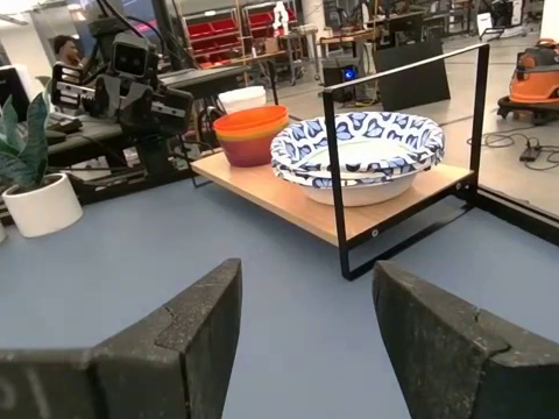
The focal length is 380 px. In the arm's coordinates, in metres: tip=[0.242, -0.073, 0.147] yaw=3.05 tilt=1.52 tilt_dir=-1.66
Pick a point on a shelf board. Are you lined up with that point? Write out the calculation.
Shelf board: pixel (252, 182)
Spot straight below the gripper: below the image
Offset right in the image ≈ -0.059 m
Offset up in the image ≈ 0.400 m
Image right, in the arm's axes = (cos(yaw), sin(yaw)) = (cos(3.05), sin(3.05)) = (-0.996, 0.091)
Image up, in the arm's axes = (-sin(yaw), cos(yaw)) = (-0.091, -0.996)
Move = offset right × image right + offset up × image up = -0.059 × (-0.996, 0.091) + 0.400 × (-0.091, -0.996) = (0.022, -0.404) m
Target = tip + move = (0.242, -0.073) + (0.022, -0.404) = (0.264, -0.477) m
Length of the move = √(0.022² + (-0.404)²) = 0.405 m
Lined up (within 0.02 m)? 0.405 ≥ 0.02, so no
